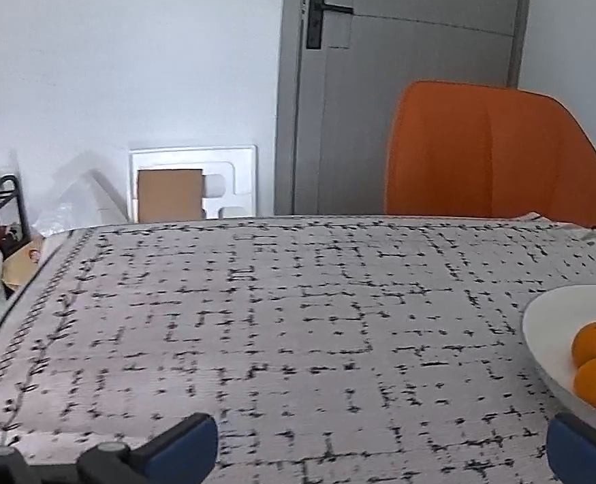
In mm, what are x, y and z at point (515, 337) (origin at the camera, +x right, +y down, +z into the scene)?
(183, 80, 395)

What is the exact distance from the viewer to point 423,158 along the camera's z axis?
0.820 metres

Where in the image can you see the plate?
(581, 313)

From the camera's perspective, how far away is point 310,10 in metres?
1.618

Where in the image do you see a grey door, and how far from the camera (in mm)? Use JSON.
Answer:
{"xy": [411, 13], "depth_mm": 1640}

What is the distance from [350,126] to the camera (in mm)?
1794

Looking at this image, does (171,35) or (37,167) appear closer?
(171,35)

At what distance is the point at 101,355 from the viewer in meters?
0.368

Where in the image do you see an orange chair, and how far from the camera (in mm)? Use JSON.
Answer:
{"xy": [496, 153], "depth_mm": 905}

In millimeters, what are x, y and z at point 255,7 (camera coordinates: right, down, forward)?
(-172, -804, 1613)

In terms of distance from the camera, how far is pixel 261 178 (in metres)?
1.853

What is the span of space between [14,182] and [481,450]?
6.304 ft

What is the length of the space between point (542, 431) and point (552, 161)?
0.744m

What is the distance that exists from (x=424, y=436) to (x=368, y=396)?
0.052 meters

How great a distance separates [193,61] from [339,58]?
20.01 inches

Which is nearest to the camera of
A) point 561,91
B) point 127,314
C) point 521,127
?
point 127,314

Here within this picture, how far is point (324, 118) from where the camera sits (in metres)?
1.776

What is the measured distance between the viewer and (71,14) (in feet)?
5.111

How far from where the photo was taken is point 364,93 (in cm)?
174.9

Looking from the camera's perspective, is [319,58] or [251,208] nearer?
[319,58]

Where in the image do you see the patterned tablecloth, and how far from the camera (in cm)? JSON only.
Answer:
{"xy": [281, 333], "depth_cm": 39.1}
